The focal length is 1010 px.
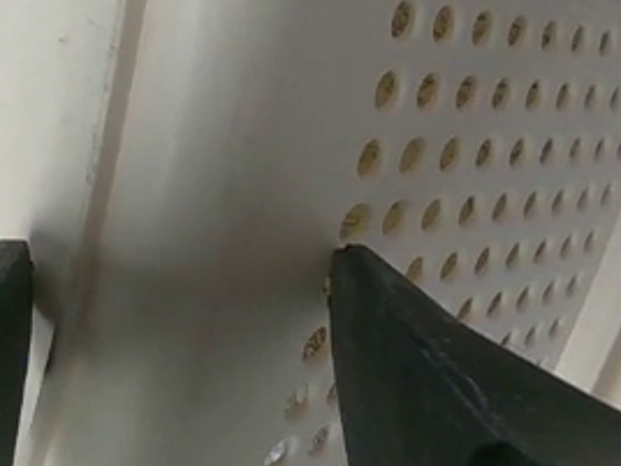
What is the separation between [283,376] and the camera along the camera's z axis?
0.503ft

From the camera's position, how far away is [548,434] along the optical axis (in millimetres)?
84

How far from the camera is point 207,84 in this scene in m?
0.123

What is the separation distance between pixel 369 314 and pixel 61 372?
4.7 centimetres

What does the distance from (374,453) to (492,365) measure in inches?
0.89

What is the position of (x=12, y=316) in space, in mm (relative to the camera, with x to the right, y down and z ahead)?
(-38, 11, 126)

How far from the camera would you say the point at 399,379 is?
10.4 centimetres

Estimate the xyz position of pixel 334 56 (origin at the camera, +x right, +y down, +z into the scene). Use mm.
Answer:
(3, -23, 133)

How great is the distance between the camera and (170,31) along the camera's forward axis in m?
0.122

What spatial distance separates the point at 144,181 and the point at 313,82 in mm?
26

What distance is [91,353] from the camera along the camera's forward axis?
137 millimetres

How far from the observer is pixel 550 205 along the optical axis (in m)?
0.195

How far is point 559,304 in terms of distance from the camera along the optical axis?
21.6 centimetres

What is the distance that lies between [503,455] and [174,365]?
0.068 metres

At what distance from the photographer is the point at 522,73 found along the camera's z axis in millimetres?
171

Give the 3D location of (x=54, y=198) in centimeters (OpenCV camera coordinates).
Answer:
(-3.6, -0.5, 13.9)

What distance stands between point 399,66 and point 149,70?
1.54 inches
